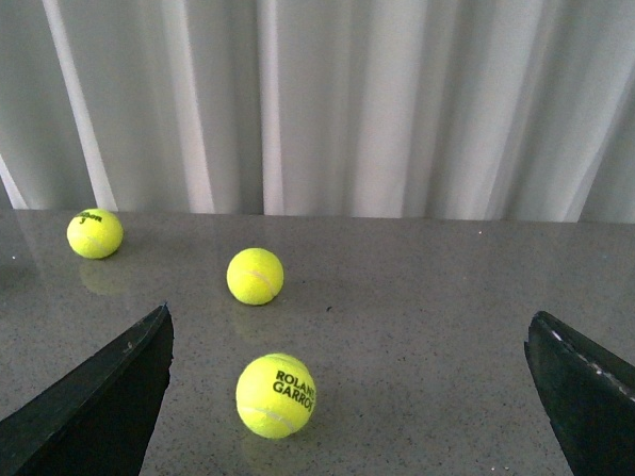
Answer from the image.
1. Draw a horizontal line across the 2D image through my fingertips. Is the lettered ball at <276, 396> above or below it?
Below.
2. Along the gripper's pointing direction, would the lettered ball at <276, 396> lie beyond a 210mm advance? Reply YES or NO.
NO.
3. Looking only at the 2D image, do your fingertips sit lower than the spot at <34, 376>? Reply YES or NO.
NO.
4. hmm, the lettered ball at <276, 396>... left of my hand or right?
left
